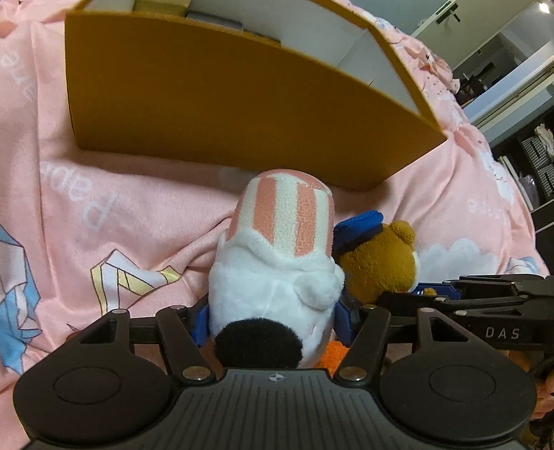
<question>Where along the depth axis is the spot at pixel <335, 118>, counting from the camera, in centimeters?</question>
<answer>17.1</answer>
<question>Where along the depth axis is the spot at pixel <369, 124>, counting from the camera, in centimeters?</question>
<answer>17.9</answer>
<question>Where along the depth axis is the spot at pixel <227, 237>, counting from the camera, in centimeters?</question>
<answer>12.2</answer>
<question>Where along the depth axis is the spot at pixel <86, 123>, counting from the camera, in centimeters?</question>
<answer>13.4</answer>
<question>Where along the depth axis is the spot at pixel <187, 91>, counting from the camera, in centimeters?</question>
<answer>13.4</answer>
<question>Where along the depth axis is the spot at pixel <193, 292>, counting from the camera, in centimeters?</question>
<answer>16.5</answer>
